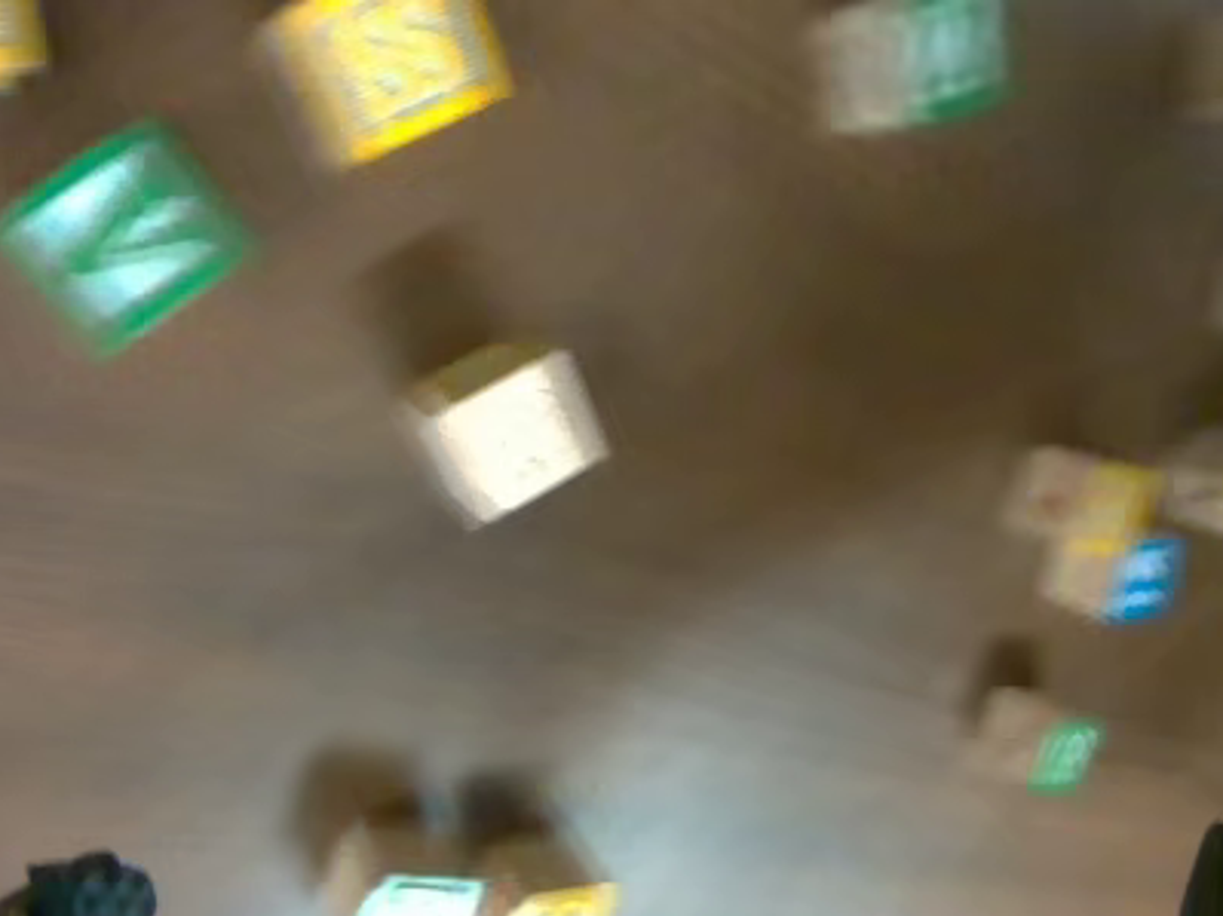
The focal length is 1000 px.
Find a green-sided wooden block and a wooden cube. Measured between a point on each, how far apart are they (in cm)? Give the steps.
Green-sided wooden block: pixel (121, 234), depth ≈ 18.8 cm
Wooden cube: pixel (501, 412), depth ≈ 23.5 cm
Gap in the image plane ≈ 7.1 cm
Depth gap = 23.5 - 18.8 = 4.7 cm
Straight-line distance = sqrt(gap in the image plane^2 + depth gap^2) = sqrt(7.1^2 + 4.7^2) = 8.5 cm
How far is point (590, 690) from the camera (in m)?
0.311
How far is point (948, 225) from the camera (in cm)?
31.8
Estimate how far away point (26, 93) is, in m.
0.198
